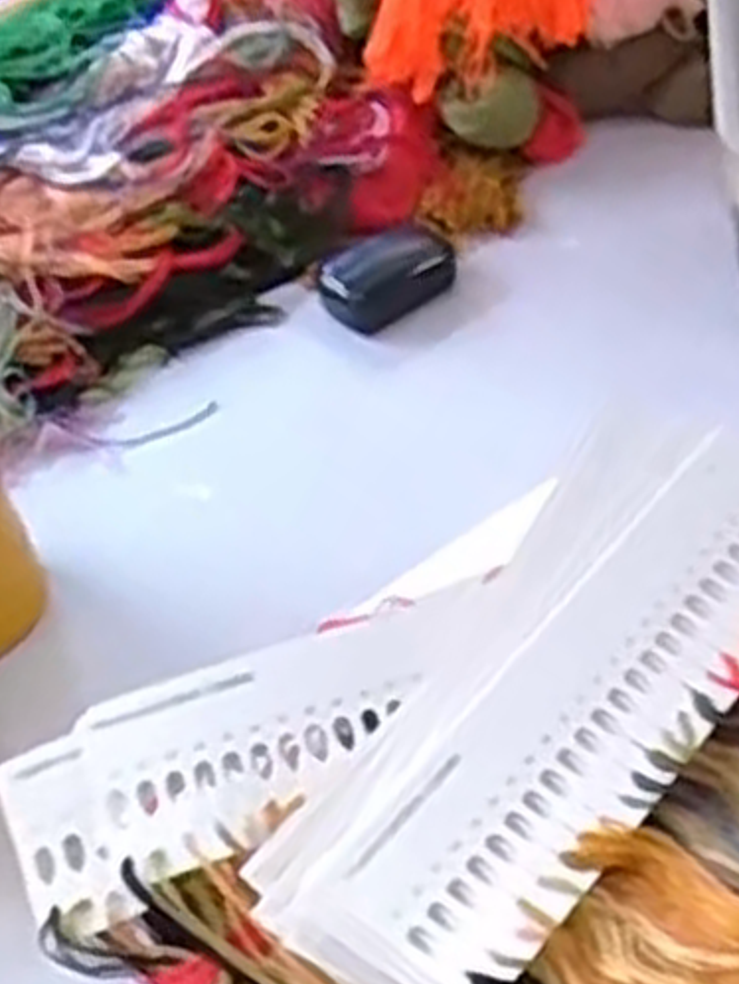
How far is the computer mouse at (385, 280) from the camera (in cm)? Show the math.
Endpoints: (326, 310), (446, 239)
True size ≈ 8.1 cm
Size in the image = sqrt((446 - 326)^2 + (310 - 239)^2) = 139 px
Focal length ≈ 1520 px
Depth = focal length * true size / size in the image = 1520 * 8.1 / 139 = 88.6 cm
